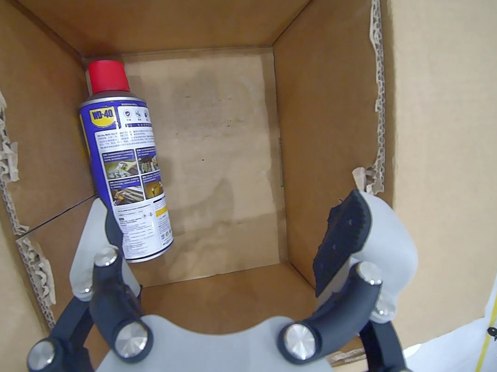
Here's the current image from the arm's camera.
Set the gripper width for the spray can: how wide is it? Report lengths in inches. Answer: 2 inches
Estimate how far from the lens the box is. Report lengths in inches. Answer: 7 inches
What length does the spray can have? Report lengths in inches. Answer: 8 inches
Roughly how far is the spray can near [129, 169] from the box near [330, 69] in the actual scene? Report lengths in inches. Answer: 8 inches
